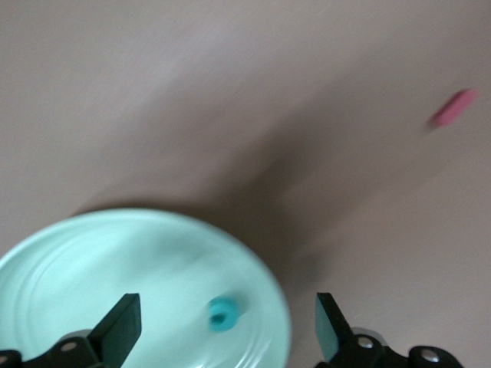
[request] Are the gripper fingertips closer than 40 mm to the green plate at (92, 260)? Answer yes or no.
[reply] No.
